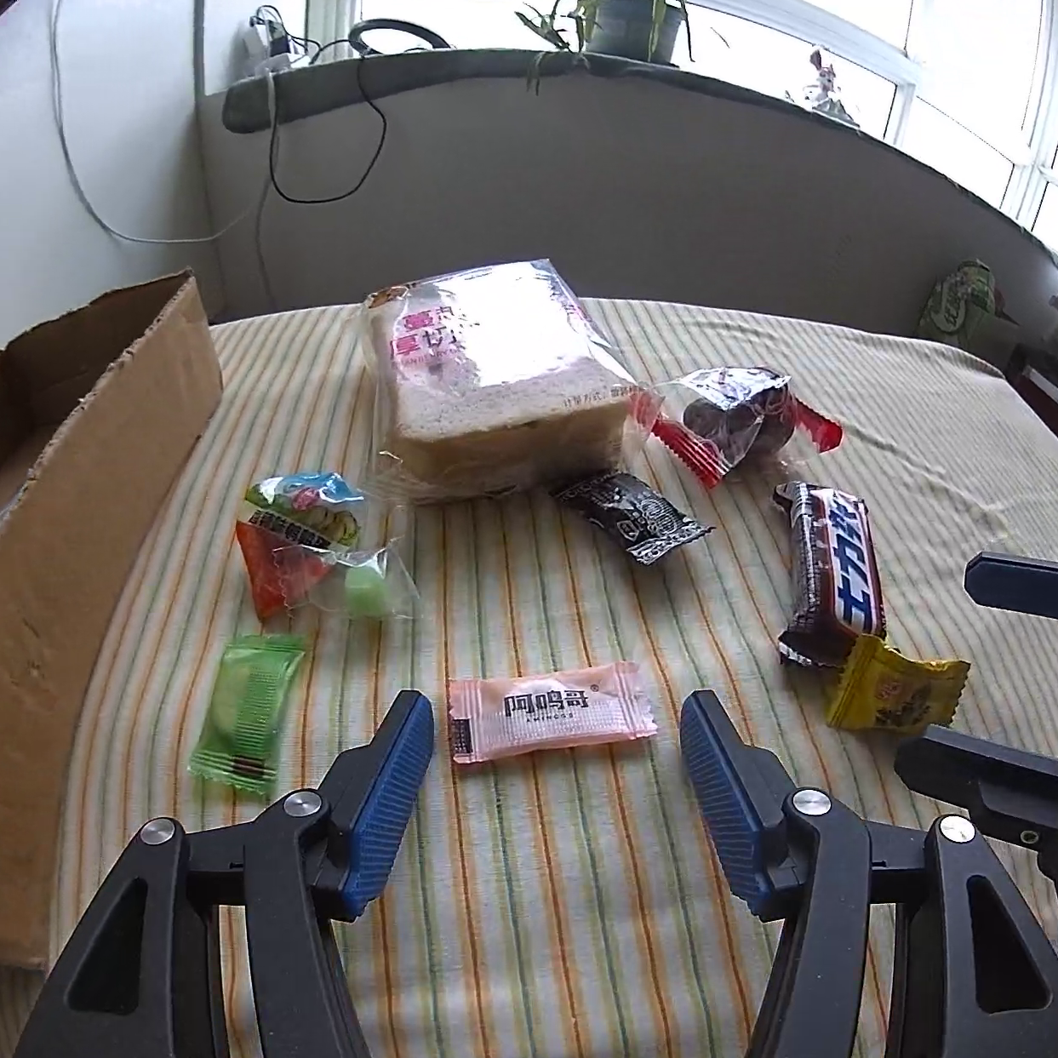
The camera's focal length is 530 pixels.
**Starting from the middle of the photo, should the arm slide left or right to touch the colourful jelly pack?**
left

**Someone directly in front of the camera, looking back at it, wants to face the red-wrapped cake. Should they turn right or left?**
left

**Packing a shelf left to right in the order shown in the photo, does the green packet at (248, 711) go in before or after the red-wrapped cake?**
before

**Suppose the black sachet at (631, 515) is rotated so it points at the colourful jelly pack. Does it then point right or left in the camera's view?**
left

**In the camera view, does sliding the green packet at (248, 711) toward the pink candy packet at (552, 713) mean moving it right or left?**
right

